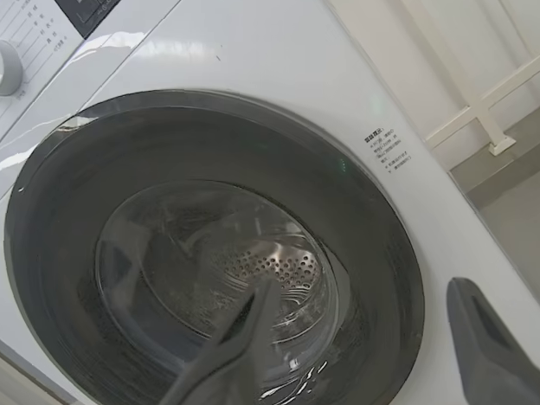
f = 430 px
how far away is the surface at 10,1 from the camera in this shot
=> Estimated at 18.5 inches.
Where along the depth axis is the surface at 176,295, counting from the camera?
=> It's 23.8 inches away.
Tell me how far it is between the surface at 161,170 and the surface at 418,182.
=> About 10.1 inches apart.
Camera distance of the surface at 386,399?
=> It's about 18.8 inches away.
Checking: how far is the surface at 161,170 from my camera right now?
=> 17.8 inches.
Could you estimate how far the surface at 26,329 is from the camera?
=> It's about 22.7 inches away.
